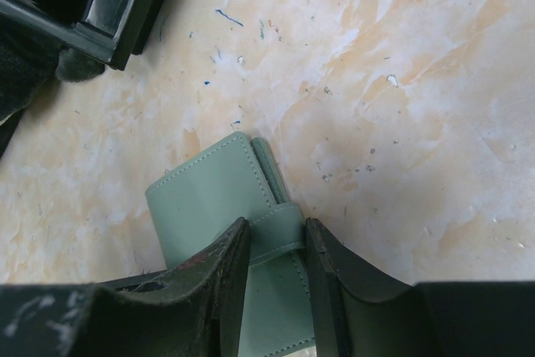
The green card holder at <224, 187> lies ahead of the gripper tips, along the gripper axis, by 22mm.
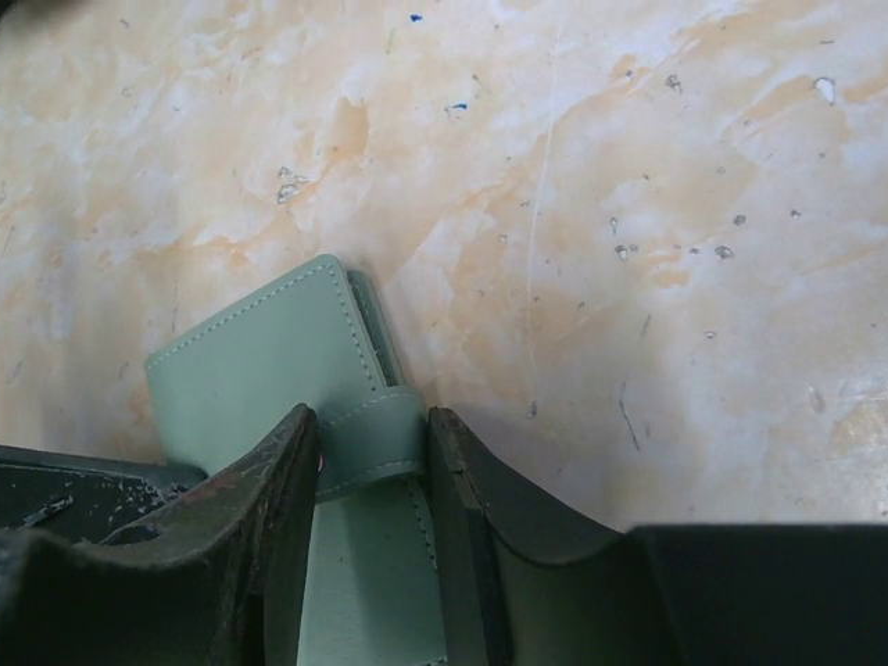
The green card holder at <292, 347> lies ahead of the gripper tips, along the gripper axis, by 22mm.
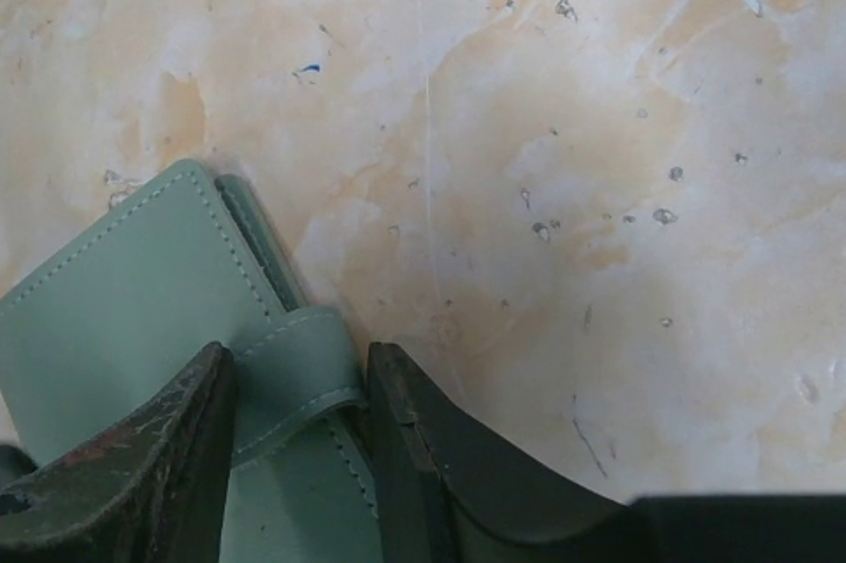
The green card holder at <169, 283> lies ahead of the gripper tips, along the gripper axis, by 23mm.
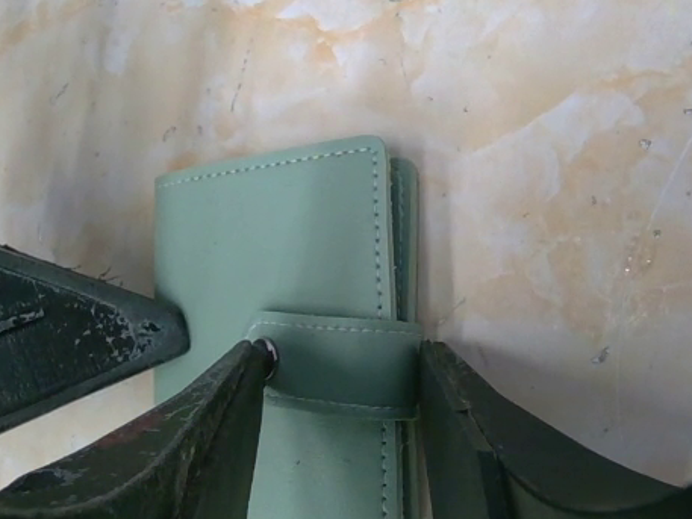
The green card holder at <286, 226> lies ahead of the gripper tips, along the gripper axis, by 29mm.
